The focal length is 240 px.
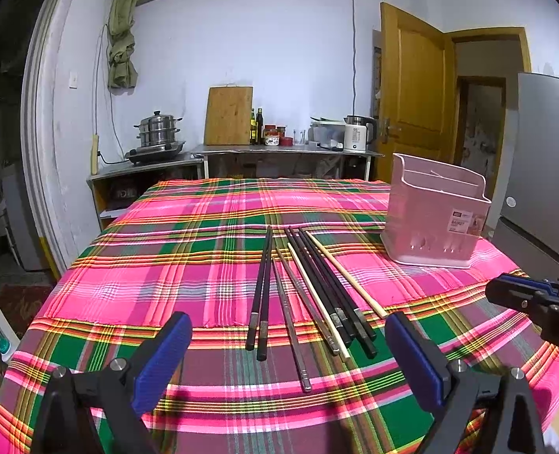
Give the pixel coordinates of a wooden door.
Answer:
(411, 88)

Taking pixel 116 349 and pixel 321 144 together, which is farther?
pixel 321 144

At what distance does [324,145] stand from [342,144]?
14.1 cm

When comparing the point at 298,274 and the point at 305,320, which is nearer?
the point at 305,320

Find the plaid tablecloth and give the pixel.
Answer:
(172, 250)

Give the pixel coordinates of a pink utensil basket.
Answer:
(436, 218)

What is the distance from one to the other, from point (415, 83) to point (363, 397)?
1955mm

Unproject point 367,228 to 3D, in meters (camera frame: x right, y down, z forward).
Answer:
(0.154, 0.001, 0.406)

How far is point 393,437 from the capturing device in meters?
0.101

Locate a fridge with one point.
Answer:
(554, 163)

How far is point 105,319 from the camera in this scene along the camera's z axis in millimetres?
188

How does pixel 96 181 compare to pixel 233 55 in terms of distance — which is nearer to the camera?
pixel 96 181

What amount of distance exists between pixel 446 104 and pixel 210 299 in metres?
2.201

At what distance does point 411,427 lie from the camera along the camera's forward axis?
0.342ft

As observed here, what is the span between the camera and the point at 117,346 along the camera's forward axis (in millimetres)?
162

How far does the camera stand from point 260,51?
142.8 cm

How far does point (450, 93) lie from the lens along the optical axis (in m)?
1.422

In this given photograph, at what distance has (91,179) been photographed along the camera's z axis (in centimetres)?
105.9

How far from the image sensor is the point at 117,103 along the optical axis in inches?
51.91

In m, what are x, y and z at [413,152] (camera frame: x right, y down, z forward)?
(1.007, -0.583, 1.580)

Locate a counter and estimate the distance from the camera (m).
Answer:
(286, 149), 1.360 m

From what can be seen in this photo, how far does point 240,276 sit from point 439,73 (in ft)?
7.046
